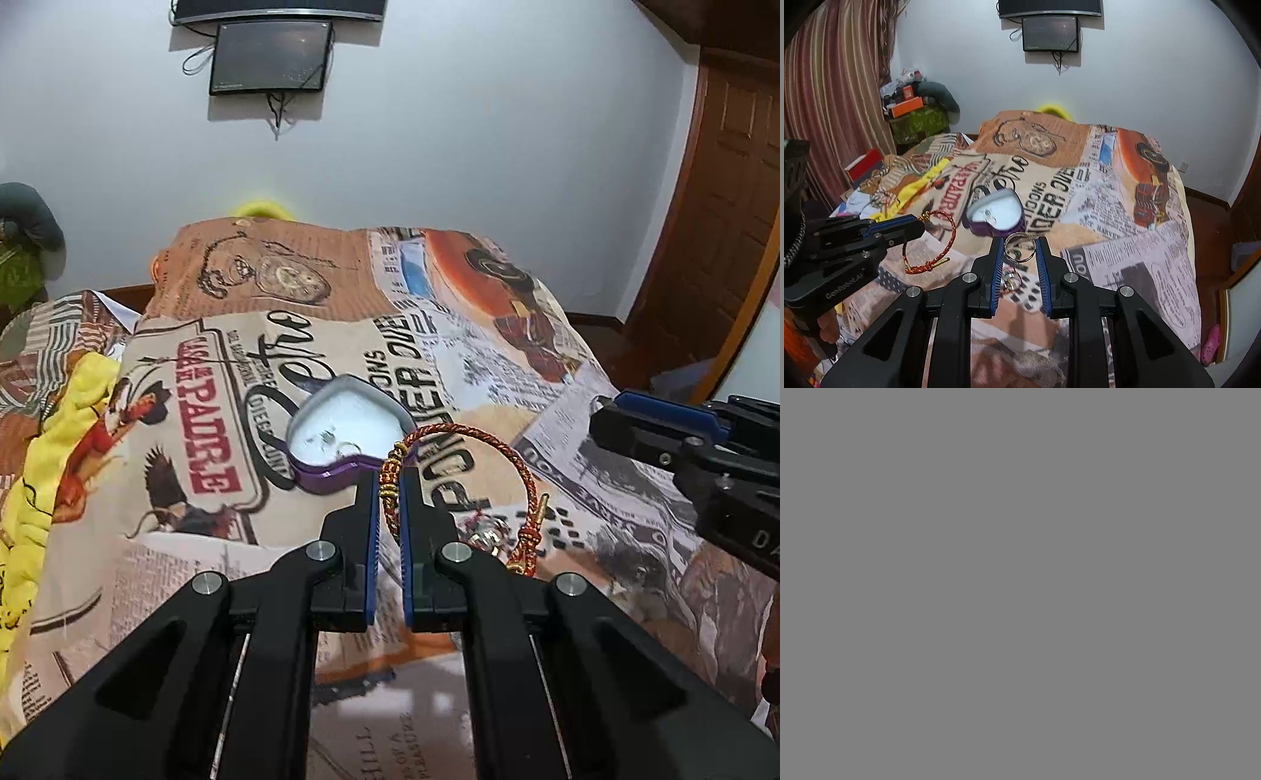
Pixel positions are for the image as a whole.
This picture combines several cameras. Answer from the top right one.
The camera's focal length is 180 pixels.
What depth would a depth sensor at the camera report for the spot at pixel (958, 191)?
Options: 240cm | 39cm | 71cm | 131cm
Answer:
39cm
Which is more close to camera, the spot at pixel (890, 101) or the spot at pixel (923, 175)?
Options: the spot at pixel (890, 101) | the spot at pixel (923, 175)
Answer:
the spot at pixel (923, 175)
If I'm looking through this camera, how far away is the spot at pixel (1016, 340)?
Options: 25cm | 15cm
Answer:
15cm
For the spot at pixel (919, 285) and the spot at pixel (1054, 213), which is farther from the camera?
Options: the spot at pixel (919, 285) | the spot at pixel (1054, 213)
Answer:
the spot at pixel (1054, 213)
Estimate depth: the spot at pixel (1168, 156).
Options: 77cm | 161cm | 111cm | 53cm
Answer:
111cm
